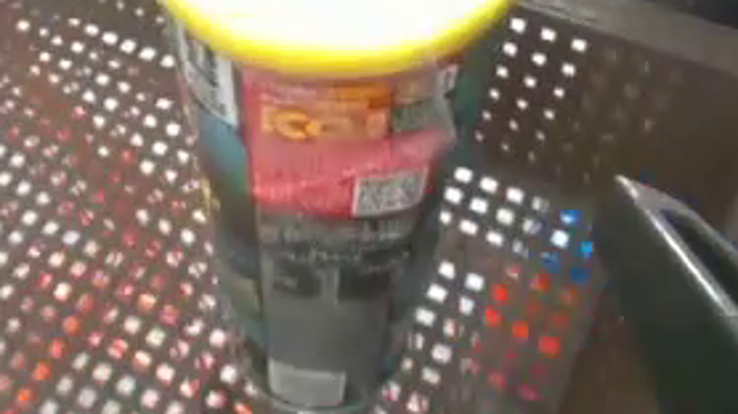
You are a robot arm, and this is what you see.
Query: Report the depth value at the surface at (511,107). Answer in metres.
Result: Approx. 0.37 metres.
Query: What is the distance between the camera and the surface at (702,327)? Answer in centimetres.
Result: Approx. 11 centimetres.
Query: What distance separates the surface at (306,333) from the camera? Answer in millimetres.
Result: Approx. 258 millimetres.
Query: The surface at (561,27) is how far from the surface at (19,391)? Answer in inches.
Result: Approx. 10 inches.
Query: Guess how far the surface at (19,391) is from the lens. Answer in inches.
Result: Approx. 13 inches.
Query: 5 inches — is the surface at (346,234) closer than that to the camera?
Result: No.
